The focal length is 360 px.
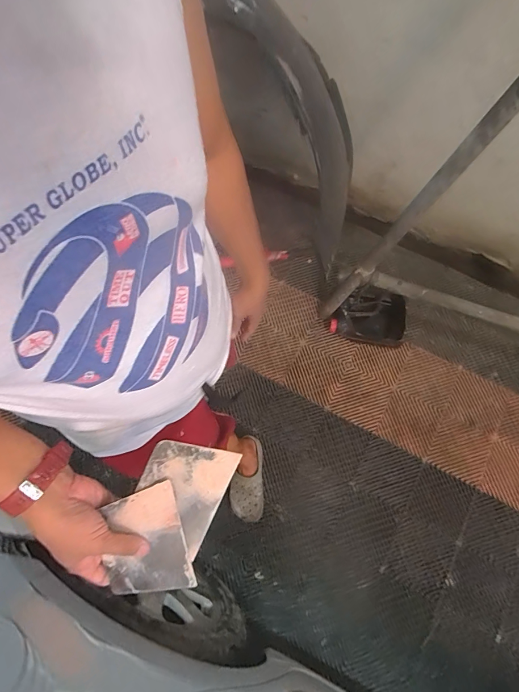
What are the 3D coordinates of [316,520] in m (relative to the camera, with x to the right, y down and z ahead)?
(0.205, 0.624, 1.297)

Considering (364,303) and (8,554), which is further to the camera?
(364,303)

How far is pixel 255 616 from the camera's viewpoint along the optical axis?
1.164m

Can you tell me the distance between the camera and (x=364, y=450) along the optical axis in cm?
135.7

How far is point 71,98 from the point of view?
180 millimetres

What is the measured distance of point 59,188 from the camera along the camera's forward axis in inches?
7.84

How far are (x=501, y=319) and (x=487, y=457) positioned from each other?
52.0 centimetres

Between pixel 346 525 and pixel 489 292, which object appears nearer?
pixel 346 525

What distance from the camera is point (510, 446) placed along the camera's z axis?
4.378 feet

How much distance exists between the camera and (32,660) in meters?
0.519

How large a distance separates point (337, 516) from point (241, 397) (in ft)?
1.799

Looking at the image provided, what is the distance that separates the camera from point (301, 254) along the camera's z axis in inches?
61.21

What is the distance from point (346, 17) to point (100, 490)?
1.356 metres

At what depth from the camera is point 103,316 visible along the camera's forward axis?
0.285 m

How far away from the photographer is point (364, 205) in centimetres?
168.9

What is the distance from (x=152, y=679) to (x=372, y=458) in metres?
0.980

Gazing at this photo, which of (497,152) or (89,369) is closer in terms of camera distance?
(89,369)

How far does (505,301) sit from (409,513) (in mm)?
979

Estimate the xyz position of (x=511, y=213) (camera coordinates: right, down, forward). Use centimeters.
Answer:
(98.8, -51.8, 141.9)

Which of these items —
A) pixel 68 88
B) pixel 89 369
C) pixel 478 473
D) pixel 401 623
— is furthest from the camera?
pixel 478 473

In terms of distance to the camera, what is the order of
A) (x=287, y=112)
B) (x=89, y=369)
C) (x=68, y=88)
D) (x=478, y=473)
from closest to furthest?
(x=68, y=88) → (x=89, y=369) → (x=478, y=473) → (x=287, y=112)

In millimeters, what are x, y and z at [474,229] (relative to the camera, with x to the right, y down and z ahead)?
(904, -491, 1521)

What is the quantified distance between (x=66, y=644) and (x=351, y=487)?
993 mm
